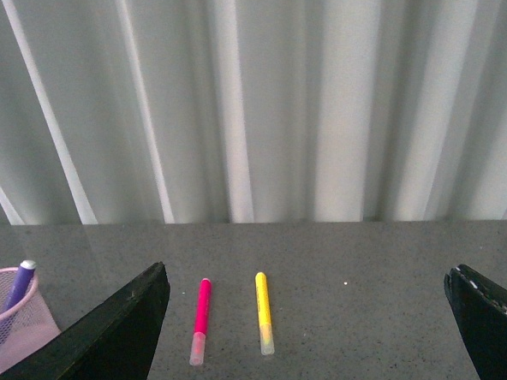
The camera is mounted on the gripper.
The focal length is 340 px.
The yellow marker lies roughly 0.374 metres from the fingertips.
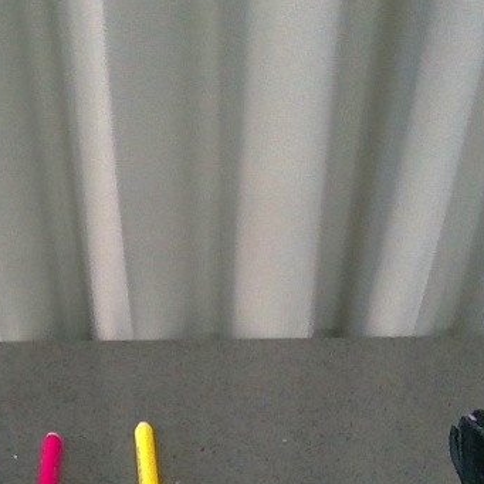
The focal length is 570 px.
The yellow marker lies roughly 0.385 metres from the fingertips.
